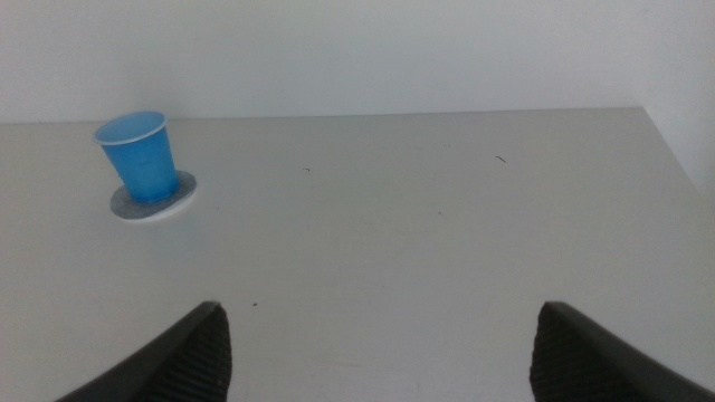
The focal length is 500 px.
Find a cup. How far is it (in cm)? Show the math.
Location: (132, 139)
Edge pixels: (127, 115), (145, 203)
Apparent size = √((145 - 127)² + (203 - 115)²) = 90 px
True size ≈ 8.8 cm
Distance from the camera = focal length · true size / apparent size = 500 · 8.8 / 90 = 48.9 cm
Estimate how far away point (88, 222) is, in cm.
50.2
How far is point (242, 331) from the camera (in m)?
0.374
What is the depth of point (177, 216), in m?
0.512
